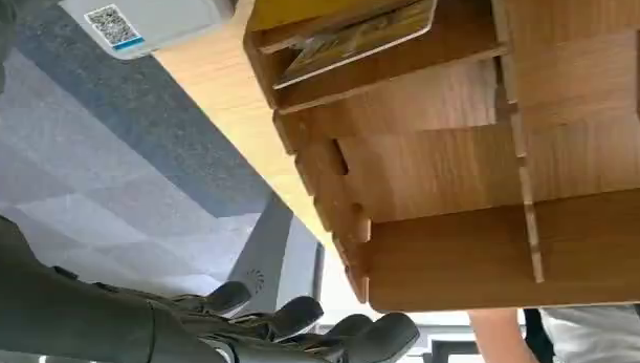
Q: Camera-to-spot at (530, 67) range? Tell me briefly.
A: Estimated at 0.209 m.
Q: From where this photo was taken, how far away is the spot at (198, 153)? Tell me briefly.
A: It's about 1.759 m away.
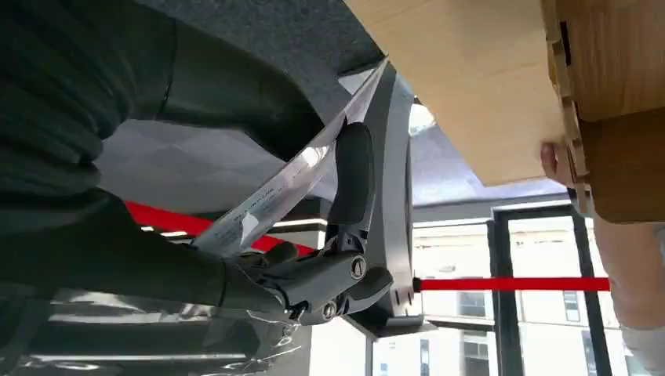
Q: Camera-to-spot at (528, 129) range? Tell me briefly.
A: Estimated at 0.382 m.
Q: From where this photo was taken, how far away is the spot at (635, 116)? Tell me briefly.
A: It's about 0.184 m away.
